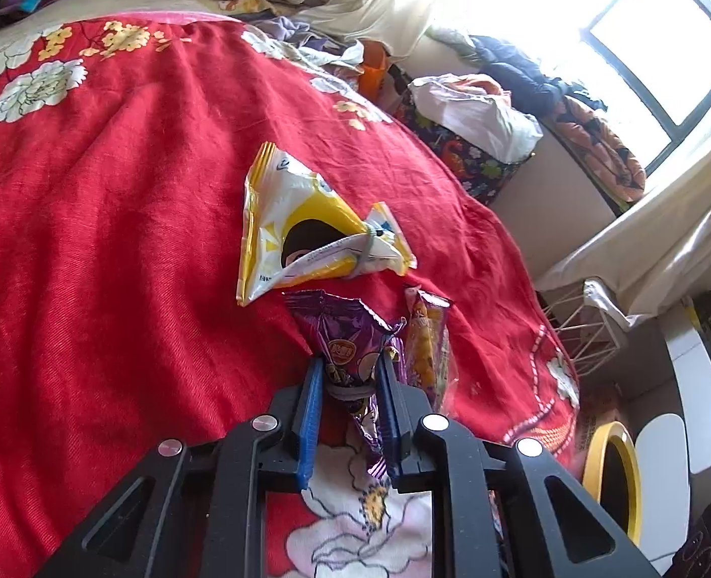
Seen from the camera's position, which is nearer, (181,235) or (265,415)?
(265,415)

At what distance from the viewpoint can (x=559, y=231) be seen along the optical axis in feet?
3.817

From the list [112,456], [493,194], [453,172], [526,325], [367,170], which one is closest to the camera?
[112,456]

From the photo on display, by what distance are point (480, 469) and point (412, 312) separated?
0.351ft

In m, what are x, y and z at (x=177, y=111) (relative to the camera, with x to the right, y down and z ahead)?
(-0.115, -0.117, 0.154)

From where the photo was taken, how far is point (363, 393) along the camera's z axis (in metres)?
0.117

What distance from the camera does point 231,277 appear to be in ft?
0.426

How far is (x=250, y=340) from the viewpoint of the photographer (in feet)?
0.395

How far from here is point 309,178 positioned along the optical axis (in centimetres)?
13.0

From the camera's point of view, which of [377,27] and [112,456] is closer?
[112,456]

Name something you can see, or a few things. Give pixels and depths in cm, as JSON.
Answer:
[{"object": "purple wrapper", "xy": [346, 344], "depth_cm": 11.6}]

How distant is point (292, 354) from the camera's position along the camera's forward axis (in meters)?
0.128

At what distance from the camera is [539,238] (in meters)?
1.242

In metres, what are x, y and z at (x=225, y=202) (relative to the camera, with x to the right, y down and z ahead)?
(-0.068, -0.046, 0.149)

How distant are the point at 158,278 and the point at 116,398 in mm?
45

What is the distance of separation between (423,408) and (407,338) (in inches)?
2.75

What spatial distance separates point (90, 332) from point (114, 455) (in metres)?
0.041

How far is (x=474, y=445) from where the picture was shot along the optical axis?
6.7 cm
